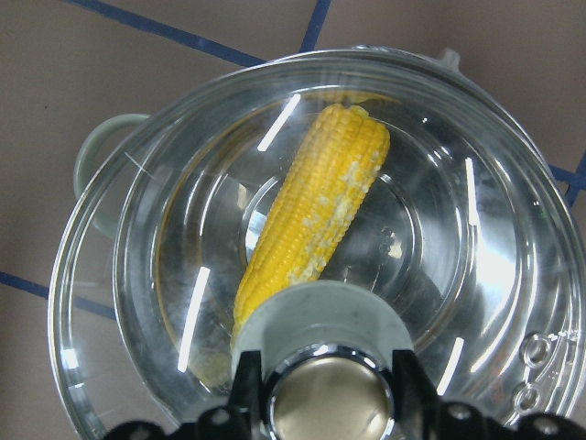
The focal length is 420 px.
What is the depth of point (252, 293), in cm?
27.3
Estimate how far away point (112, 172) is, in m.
0.190
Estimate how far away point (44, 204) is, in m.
0.353
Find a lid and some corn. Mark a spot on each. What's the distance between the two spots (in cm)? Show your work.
Lid: pixel (462, 237), depth ~ 26.7 cm
Corn: pixel (342, 151), depth ~ 24.7 cm
Offset across the image ~ 9.3 cm
Depth offset = 26.7 - 24.7 = 2.0 cm
Straight-line distance = sqrt(offset across the image**2 + depth offset**2) = sqrt(9.3**2 + 2.0**2) = 9.5 cm
